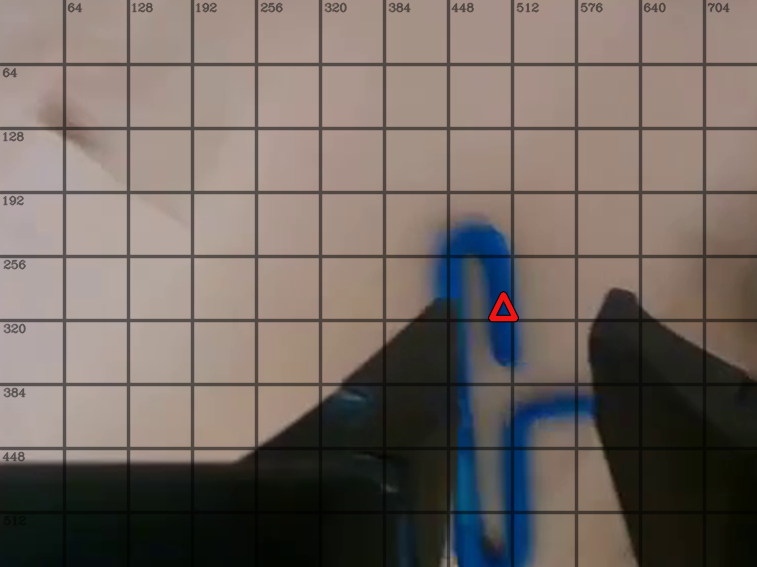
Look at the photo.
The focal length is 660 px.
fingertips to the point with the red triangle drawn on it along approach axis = 3.0 cm
